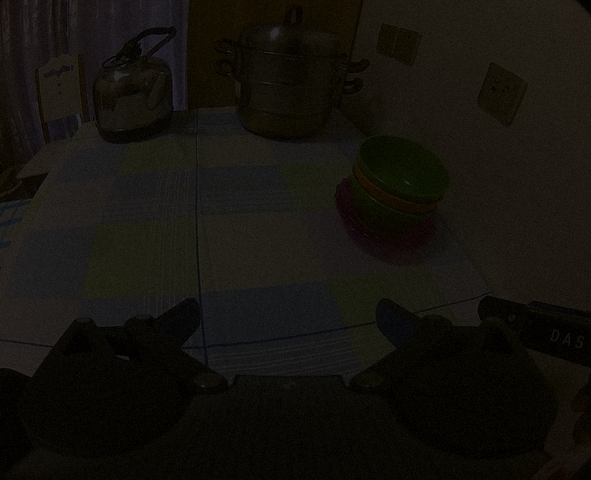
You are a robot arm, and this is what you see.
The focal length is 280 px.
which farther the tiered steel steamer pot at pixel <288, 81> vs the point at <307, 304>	The tiered steel steamer pot at pixel <288, 81>.
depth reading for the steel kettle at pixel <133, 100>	52 cm.
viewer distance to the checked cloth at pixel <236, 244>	40 cm.
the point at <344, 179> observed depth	47 cm.
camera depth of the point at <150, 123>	58 cm.
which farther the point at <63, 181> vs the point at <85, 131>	The point at <85, 131>.
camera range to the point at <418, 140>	55 cm.
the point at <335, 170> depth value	58 cm.
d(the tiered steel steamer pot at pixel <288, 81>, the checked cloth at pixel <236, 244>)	38 cm.
